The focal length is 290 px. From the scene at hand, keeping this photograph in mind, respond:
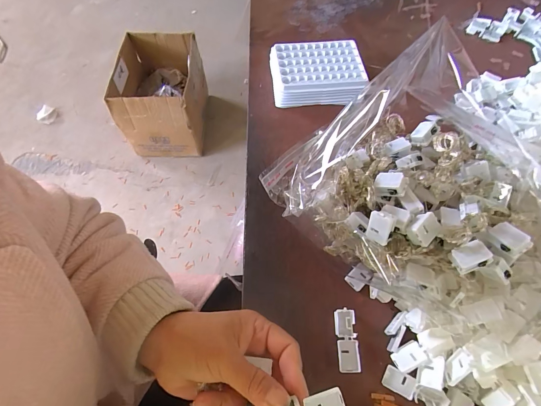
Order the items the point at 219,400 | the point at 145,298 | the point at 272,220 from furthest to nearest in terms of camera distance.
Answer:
the point at 272,220 → the point at 145,298 → the point at 219,400

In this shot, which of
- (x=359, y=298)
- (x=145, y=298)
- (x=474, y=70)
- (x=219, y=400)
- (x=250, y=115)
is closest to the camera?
(x=219, y=400)

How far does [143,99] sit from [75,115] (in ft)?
2.191

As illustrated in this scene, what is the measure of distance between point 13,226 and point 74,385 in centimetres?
12.0

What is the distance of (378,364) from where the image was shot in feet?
0.905

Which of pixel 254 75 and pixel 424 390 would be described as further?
pixel 254 75

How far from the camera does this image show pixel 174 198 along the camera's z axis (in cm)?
114.6

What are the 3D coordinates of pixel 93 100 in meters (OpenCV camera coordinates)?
(-0.886, -0.514, 1.430)

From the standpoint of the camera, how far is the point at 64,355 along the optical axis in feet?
0.652

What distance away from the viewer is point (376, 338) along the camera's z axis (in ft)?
0.947

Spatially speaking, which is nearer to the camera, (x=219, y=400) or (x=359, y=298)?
(x=219, y=400)

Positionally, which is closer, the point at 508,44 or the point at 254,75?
the point at 254,75

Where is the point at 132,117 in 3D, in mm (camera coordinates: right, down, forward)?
(-492, -305, 1016)

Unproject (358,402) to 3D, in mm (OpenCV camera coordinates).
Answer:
(82, 185, 265)

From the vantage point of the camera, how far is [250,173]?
1.208ft

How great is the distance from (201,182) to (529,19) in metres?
1.041

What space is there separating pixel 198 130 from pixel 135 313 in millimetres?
1022

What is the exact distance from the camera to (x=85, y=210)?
318 millimetres

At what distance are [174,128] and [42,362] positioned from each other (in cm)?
99.4

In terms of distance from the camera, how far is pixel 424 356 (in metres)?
0.254

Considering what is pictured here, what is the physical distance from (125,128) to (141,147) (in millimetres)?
127

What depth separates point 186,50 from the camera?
1172mm

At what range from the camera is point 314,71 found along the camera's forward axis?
40.4 cm
